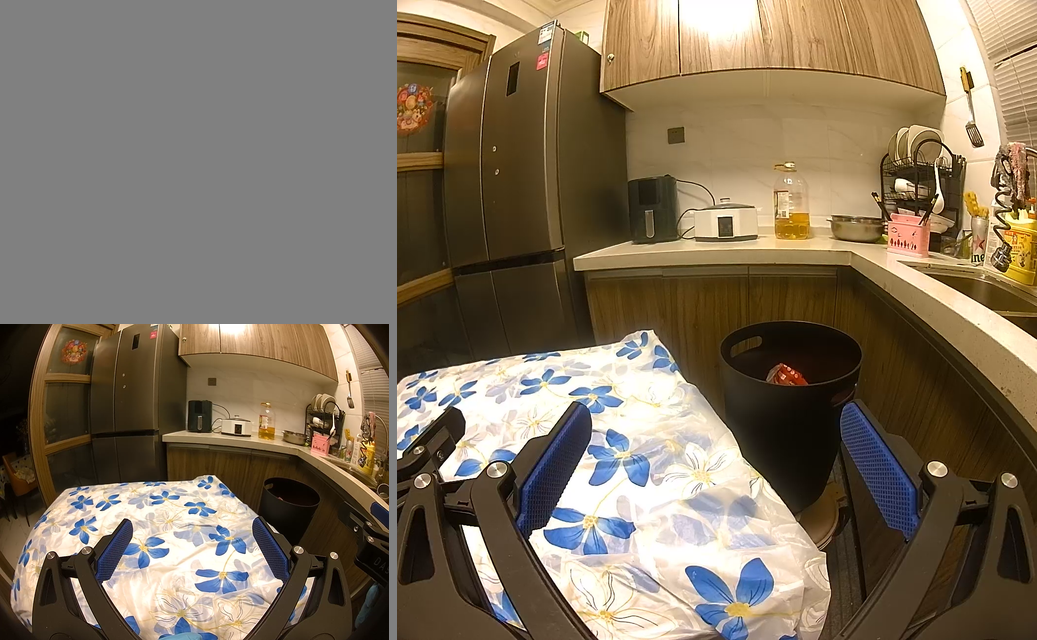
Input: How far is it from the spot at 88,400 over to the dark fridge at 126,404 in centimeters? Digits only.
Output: 62.6
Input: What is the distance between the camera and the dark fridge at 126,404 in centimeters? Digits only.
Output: 90.2
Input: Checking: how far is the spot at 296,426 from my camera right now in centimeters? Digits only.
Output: 122.8
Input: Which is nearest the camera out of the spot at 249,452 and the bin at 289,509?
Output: bin at 289,509
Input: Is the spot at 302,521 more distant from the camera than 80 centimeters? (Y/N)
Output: N
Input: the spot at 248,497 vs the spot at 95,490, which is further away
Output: spot at 248,497
